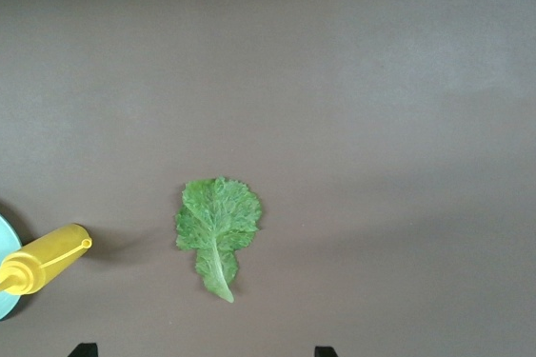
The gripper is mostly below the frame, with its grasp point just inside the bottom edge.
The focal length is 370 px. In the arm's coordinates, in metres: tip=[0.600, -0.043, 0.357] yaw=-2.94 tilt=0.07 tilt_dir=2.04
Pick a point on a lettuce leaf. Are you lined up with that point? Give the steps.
Lettuce leaf: pixel (217, 228)
Where the gripper would land: (218, 218)
Offset right in the picture ≈ -0.002 m
Offset up in the picture ≈ -0.013 m
Picture right, in the arm's axes = (cos(yaw), sin(yaw)) = (cos(-2.94), sin(-2.94)) = (-0.980, -0.200)
Picture up, in the arm's axes = (-sin(yaw), cos(yaw)) = (0.200, -0.980)
Move = offset right × picture right + offset up × picture up = -0.002 × (-0.980, -0.200) + (-0.013) × (0.200, -0.980) = (-0.001, 0.013) m
Target = tip + move = (0.600, -0.043) + (-0.001, 0.013) = (0.599, -0.030) m
Length of the move = √((-0.001)² + 0.013²) = 0.013 m
Lined up (within 0.02 m)? 0.013 < 0.02, so yes
